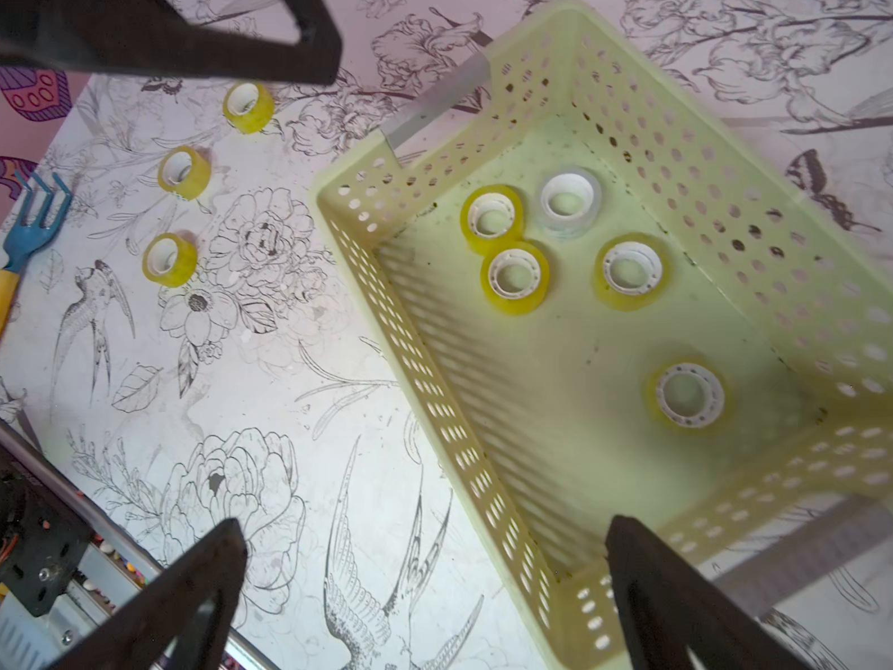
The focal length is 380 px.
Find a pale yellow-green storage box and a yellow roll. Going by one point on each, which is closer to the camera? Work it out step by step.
Pale yellow-green storage box: pixel (844, 373), depth ~ 21.0 cm
Yellow roll: pixel (184, 174), depth ~ 40.3 cm
Compare the depths: 21.0 < 40.3
Closer to the camera: pale yellow-green storage box
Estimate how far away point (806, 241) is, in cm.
19.0
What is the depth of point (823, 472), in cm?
18.8
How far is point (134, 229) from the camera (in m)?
0.403
